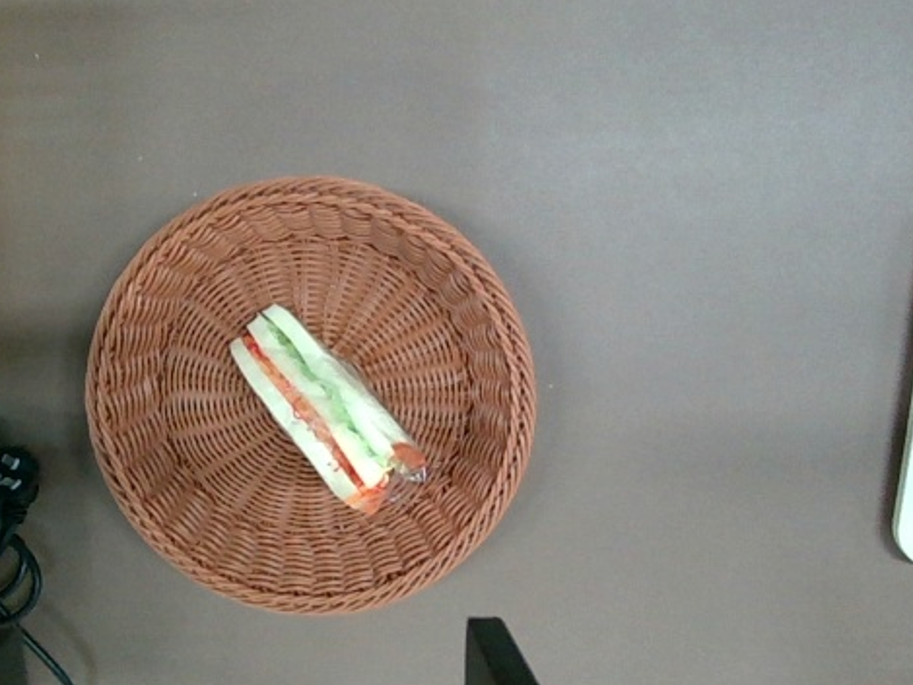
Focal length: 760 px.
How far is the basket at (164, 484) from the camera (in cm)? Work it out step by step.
Real span ≈ 29.1 cm
Edge pixels: (86, 396), (535, 396)
Span in the image = 535 - 86 = 449 px
Depth = focal length × real span / span in the image = 760 × 29.1 / 449 = 49.3 cm
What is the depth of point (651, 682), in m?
0.580
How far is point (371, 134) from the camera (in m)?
0.504
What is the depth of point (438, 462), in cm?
53.5
